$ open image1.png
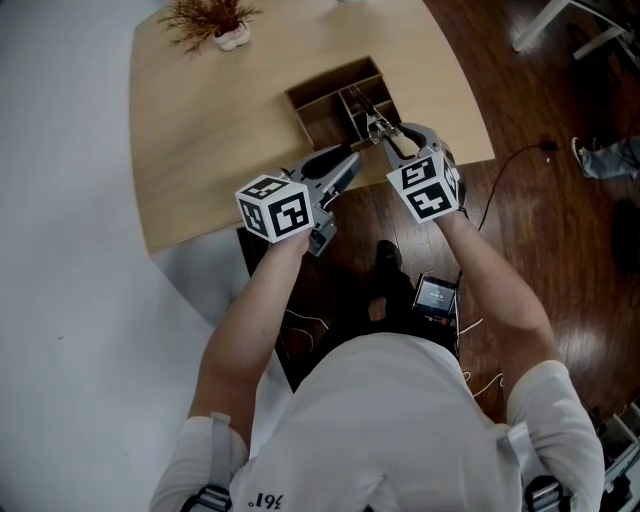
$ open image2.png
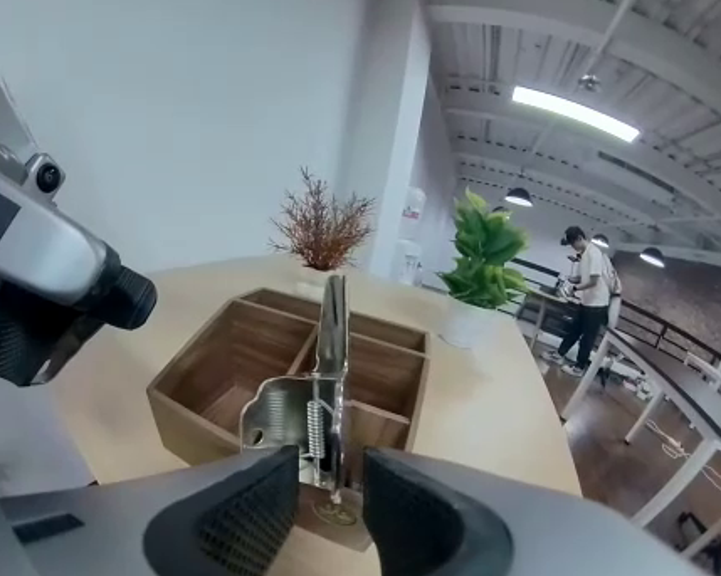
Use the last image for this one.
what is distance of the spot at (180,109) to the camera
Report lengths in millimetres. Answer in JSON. {"answer_mm": 561}
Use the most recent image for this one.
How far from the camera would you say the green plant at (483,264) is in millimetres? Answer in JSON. {"answer_mm": 450}
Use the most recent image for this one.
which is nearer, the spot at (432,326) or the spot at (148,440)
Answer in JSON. {"answer": "spot at (148,440)"}
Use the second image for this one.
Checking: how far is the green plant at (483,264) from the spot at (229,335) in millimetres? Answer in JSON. {"answer_mm": 427}
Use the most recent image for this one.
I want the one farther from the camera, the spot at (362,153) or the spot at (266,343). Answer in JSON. {"answer": "spot at (362,153)"}
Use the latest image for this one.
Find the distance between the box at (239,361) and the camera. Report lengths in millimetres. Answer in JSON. {"answer_mm": 236}
